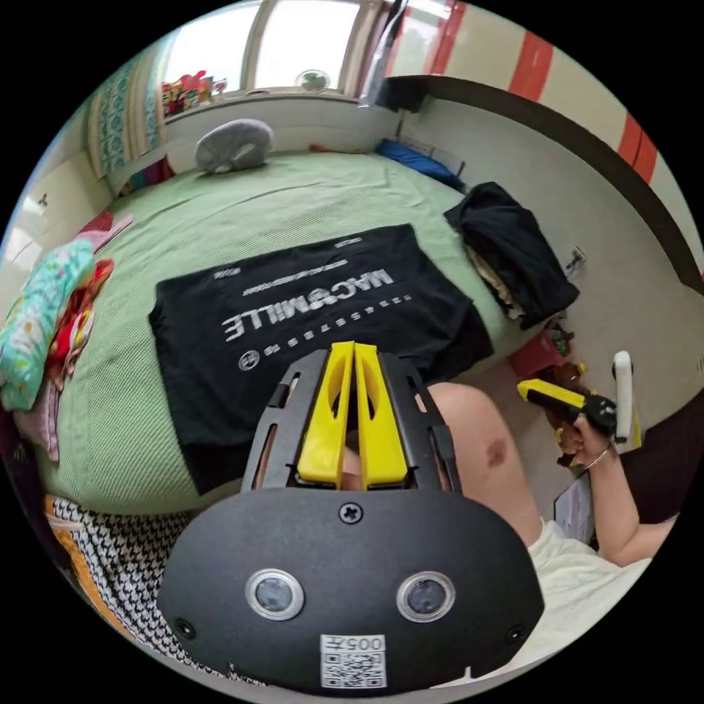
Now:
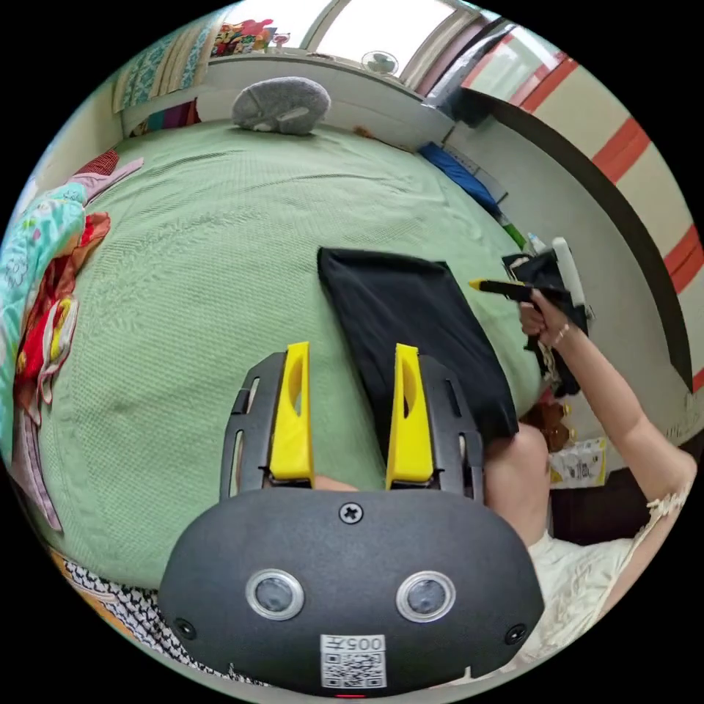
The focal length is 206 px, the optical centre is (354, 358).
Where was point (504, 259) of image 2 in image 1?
[445, 214]
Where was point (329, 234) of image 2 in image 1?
[248, 236]
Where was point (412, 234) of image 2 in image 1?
[327, 216]
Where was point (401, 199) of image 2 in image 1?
[328, 193]
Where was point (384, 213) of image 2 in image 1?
[303, 208]
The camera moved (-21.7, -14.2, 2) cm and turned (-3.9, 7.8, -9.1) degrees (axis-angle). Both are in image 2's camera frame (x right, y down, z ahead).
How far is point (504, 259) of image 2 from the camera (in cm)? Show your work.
Same point in image 1: (445, 214)
Lens distortion: too large to triangulate
Depth ≈ 58.0 cm
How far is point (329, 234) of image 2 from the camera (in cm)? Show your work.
Same point in image 1: (248, 236)
Lens distortion: too large to triangulate
Depth ≈ 33.6 cm
